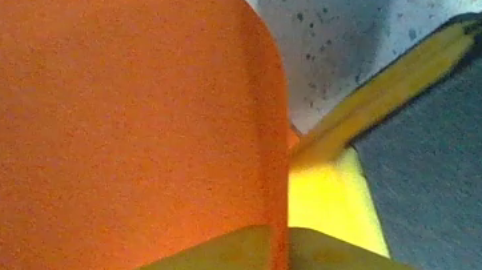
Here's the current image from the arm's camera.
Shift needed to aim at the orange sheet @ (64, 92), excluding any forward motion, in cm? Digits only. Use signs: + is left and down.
4.6, -1.7
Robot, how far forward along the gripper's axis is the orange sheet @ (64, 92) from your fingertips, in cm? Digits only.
2.9
